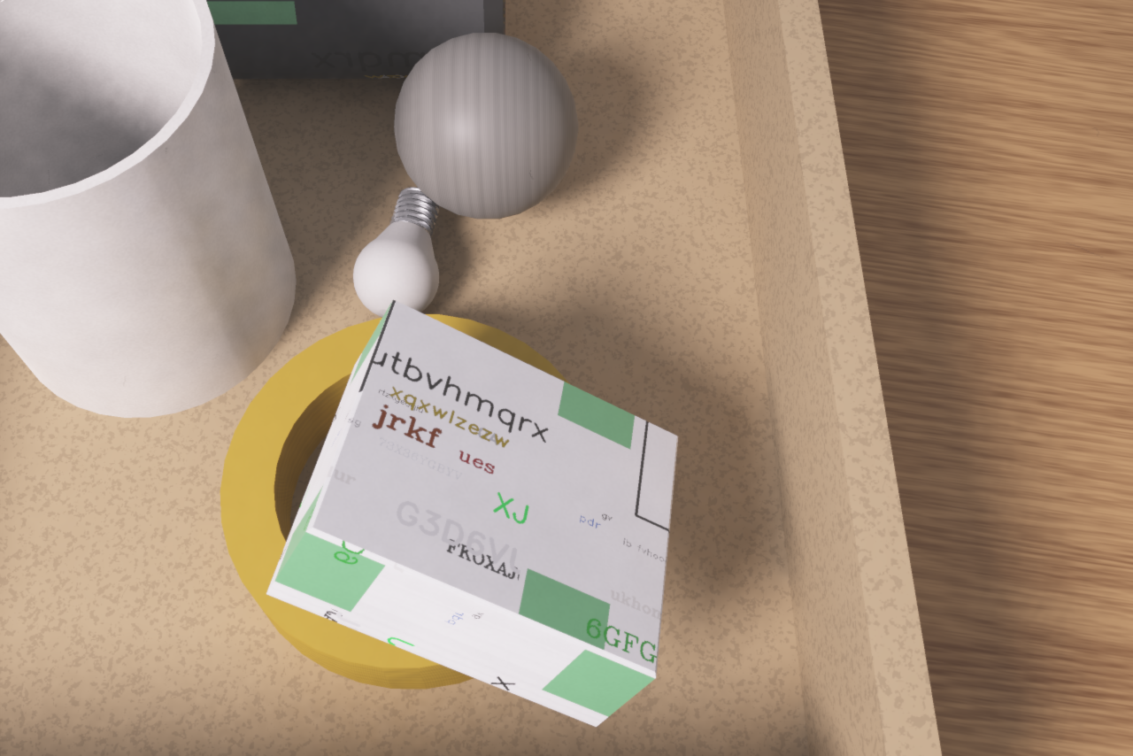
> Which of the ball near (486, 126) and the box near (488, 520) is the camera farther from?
ball
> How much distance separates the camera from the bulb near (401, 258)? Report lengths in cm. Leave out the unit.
35.5
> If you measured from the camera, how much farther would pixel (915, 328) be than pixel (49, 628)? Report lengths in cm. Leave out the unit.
5.4
